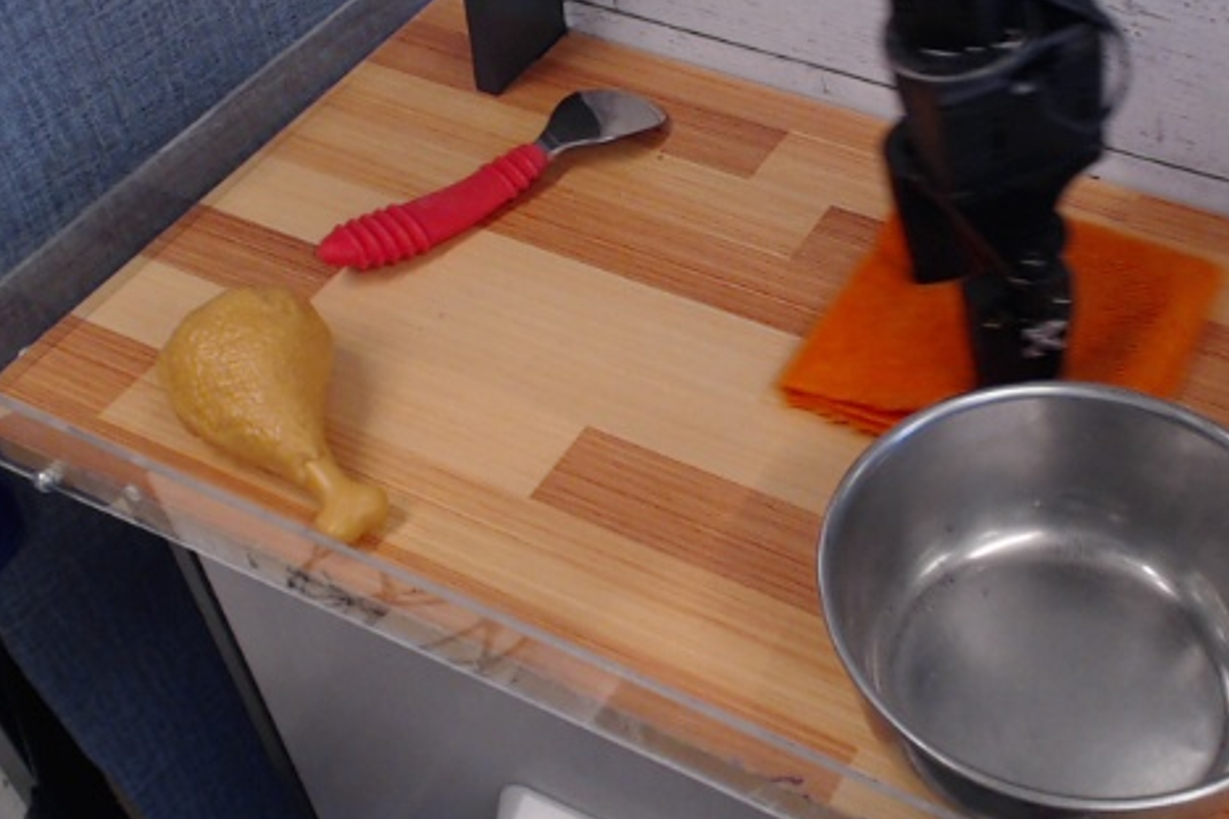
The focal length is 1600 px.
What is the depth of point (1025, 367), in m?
0.47
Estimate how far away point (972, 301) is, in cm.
44.0
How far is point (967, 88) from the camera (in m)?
0.42
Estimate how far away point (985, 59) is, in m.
0.41
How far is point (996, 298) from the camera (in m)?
0.43
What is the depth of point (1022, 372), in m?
0.47
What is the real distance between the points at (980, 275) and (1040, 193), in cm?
2.7
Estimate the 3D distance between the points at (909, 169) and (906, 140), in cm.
0.9
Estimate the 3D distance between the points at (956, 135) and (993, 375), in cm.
7.3
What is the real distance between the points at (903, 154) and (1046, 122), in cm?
6.1
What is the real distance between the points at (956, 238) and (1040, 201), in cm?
7.6
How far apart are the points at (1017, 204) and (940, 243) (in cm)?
7.5
